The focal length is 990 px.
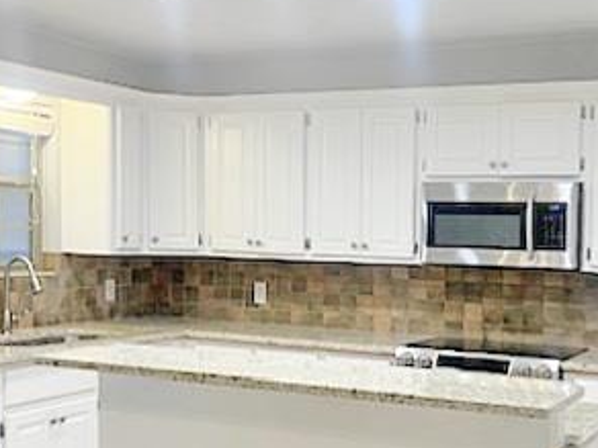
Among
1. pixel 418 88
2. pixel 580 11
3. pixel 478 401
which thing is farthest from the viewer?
pixel 418 88

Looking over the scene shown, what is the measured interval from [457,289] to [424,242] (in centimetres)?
43

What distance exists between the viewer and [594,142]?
4659 mm

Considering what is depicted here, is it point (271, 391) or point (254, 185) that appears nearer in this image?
point (271, 391)

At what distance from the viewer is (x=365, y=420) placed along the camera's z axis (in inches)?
111

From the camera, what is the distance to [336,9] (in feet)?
14.7

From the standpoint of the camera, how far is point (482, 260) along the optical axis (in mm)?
4872

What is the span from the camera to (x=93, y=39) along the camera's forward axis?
539 centimetres

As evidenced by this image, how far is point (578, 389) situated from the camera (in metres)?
2.69

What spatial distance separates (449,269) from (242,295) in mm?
1343

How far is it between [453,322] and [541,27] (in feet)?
5.29

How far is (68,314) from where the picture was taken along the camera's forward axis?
5583mm

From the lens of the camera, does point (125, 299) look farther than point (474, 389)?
Yes

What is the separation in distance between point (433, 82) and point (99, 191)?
6.25ft

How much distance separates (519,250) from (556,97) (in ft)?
2.48

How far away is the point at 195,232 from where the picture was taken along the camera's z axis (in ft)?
18.7

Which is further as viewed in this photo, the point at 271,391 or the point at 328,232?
the point at 328,232

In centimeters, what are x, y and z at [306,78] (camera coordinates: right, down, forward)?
(4, -83, 574)

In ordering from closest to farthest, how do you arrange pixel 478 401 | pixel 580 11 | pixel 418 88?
pixel 478 401 → pixel 580 11 → pixel 418 88

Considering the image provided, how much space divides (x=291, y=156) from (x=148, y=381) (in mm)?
2452

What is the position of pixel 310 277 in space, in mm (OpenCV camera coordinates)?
(68, 314, 5784)

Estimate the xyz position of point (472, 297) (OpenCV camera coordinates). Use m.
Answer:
(0.94, 0.40, 5.29)

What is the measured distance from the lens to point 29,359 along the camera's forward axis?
3.93 meters
